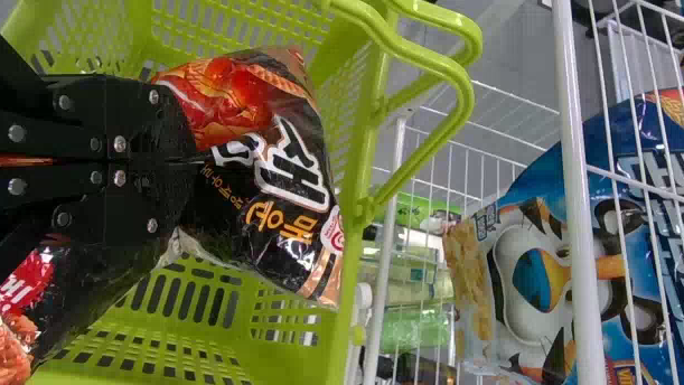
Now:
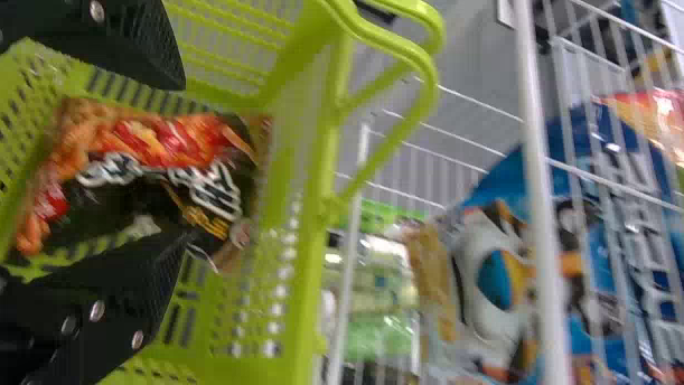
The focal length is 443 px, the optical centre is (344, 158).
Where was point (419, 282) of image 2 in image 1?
[455, 279]
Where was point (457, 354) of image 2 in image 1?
[493, 352]
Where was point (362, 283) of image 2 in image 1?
[398, 275]
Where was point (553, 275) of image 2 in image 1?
[589, 281]
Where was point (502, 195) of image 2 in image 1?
[540, 193]
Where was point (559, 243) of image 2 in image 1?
[598, 247]
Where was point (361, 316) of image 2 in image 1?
[397, 307]
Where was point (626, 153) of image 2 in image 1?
[674, 153]
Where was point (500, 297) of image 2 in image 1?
[538, 297]
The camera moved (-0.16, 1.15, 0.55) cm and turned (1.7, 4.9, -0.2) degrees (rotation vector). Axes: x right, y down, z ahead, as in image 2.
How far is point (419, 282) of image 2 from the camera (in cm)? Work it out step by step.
Match in image 1: (455, 279)
Lens distortion: small
With the camera's turn undone = (455, 279) rotated by (-1.7, -4.9, 0.2) degrees = (416, 291)
Parallax in y = 291 - 282 = 9 px, too small to triangulate
Estimated depth: about 47.9 cm
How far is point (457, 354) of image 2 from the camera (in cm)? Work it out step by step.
Match in image 1: (493, 352)
Lens distortion: small
With the camera's turn undone = (493, 352) rotated by (-1.7, -4.9, 0.2) degrees = (453, 363)
Parallax in y = 363 - 354 = 9 px, too small to triangulate
Estimated depth: about 41.3 cm
